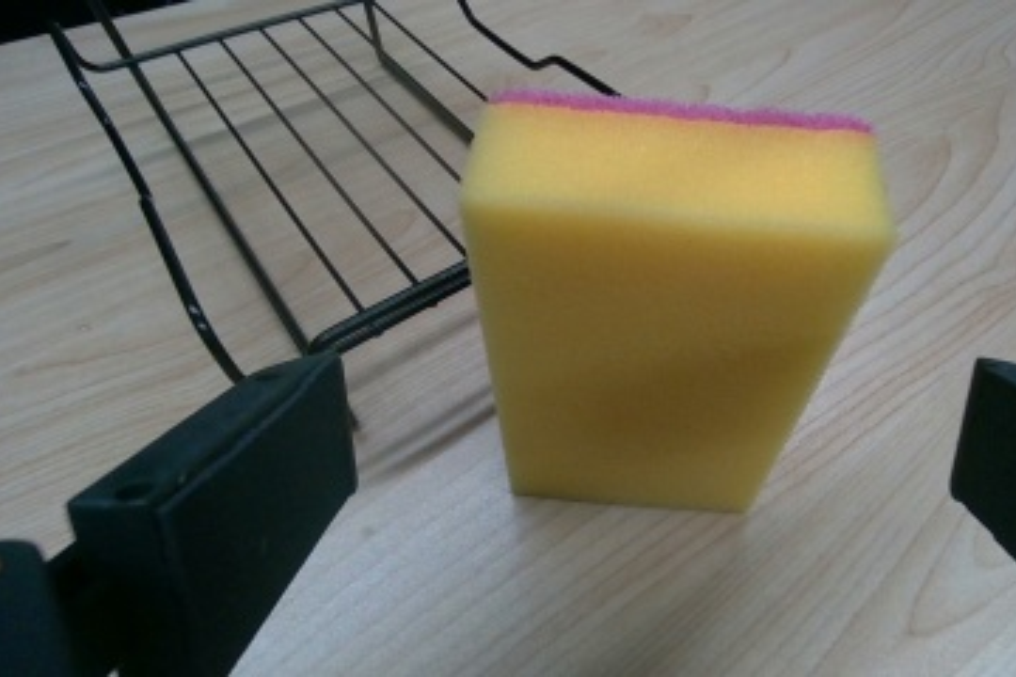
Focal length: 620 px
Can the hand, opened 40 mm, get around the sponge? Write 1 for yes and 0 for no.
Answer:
0
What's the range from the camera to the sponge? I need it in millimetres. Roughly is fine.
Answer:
108
